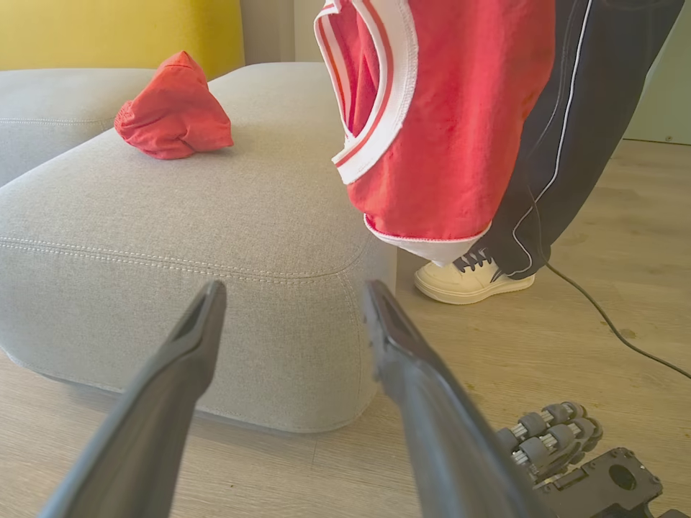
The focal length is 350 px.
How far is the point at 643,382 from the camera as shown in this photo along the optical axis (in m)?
0.705

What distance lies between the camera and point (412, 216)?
0.266 meters

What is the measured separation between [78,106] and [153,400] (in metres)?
0.934

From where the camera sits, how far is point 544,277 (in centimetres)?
93.5

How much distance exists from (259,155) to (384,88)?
11.66 inches

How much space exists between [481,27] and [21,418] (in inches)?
31.65

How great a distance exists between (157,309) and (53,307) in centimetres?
14.4

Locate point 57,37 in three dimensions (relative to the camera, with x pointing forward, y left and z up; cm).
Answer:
(103.9, 96.6, 75.3)

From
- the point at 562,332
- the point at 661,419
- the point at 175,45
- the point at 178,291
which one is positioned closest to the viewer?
the point at 178,291

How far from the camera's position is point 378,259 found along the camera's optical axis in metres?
0.406

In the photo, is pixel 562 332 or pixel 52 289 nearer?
pixel 52 289

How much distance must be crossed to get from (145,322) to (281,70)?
89.0 cm

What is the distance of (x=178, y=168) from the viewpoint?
0.434m

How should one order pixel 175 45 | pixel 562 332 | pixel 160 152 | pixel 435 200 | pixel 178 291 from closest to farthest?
1. pixel 435 200
2. pixel 178 291
3. pixel 160 152
4. pixel 562 332
5. pixel 175 45

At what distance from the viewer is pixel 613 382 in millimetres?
701

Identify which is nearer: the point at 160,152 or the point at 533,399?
the point at 160,152

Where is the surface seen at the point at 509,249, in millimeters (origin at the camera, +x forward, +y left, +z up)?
(765, -334, 21)

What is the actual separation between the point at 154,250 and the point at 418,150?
0.276 meters

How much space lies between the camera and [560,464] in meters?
0.405

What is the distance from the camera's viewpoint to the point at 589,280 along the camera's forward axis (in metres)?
0.931

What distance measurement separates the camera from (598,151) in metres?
0.556

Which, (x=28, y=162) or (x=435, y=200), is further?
(x=28, y=162)

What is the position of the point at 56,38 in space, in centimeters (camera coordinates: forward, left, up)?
(104.2, 97.4, 75.0)
